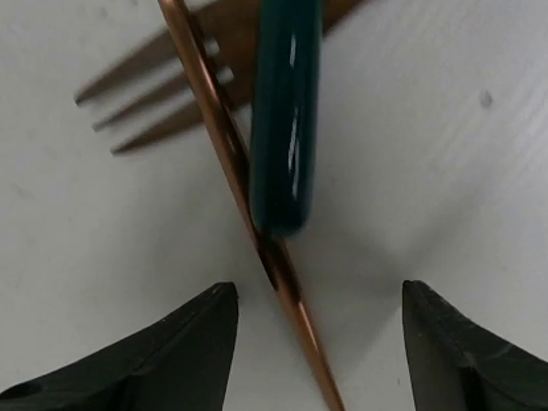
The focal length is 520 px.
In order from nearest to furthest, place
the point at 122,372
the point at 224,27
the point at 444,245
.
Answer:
the point at 122,372
the point at 224,27
the point at 444,245

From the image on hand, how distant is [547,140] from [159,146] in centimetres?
9.9

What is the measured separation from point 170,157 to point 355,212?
0.050 metres

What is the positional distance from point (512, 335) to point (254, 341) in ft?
0.263

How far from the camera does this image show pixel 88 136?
0.134 m

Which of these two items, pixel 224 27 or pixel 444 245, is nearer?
pixel 224 27

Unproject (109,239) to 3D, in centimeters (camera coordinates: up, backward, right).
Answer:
(-1.0, -14.6, -4.4)

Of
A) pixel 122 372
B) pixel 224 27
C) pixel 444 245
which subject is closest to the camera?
pixel 122 372

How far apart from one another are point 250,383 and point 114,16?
11.1cm

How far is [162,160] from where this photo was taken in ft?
0.446

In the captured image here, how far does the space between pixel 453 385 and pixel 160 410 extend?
4.9cm

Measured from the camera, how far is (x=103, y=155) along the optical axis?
13.6 centimetres

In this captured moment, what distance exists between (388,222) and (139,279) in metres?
0.072

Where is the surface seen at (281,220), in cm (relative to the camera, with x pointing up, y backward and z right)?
(-0.4, -12.3, 0.2)

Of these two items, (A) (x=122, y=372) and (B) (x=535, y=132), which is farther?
(B) (x=535, y=132)

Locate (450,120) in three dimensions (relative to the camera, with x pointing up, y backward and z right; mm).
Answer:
(21, -128, 45)

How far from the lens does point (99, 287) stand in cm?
15.2

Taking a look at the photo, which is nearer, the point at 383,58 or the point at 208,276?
the point at 383,58

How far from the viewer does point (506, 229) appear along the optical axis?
0.138m

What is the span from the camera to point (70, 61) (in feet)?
0.420

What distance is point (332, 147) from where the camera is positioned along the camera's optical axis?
0.434ft

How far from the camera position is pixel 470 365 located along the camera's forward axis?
79 millimetres

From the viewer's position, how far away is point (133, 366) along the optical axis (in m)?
0.087
